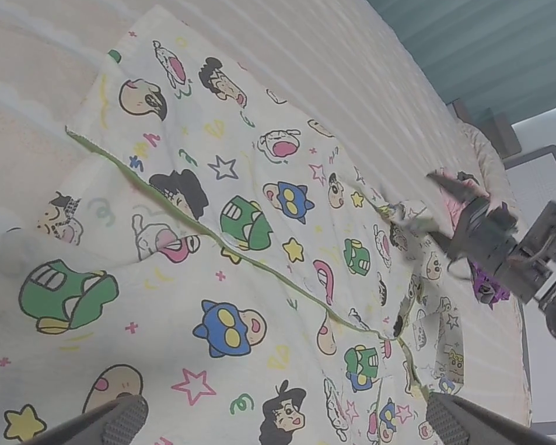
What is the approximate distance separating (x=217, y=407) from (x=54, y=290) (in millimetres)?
127

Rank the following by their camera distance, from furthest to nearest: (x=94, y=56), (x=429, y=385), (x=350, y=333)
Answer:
(x=429, y=385), (x=350, y=333), (x=94, y=56)

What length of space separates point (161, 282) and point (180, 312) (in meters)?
0.024

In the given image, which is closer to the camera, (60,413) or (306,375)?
(60,413)

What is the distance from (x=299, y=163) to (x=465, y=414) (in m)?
0.286

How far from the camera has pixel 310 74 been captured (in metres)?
0.442

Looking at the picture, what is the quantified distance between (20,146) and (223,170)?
0.155 meters

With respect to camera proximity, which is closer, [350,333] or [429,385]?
[350,333]

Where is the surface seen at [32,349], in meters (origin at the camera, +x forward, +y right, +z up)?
(0.125, -0.131, -0.064)

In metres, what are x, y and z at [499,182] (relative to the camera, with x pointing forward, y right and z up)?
(1.232, 1.039, 0.211)

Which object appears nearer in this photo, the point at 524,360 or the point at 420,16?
the point at 524,360

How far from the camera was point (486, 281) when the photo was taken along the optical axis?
69.1 cm

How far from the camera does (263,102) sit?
0.328m

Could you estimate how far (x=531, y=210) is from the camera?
4.570 feet

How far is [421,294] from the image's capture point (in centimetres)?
43.7

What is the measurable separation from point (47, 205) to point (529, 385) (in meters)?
1.685

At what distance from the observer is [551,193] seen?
4.376 feet

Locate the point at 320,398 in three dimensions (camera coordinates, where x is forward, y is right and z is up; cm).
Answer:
(23.3, 3.6, -15.0)

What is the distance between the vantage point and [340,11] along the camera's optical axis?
68.9cm

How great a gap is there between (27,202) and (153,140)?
92mm

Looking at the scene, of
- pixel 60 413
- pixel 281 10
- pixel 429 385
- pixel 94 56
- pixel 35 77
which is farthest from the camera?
pixel 281 10

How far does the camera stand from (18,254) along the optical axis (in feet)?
0.386

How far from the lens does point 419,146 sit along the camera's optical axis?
28.06 inches
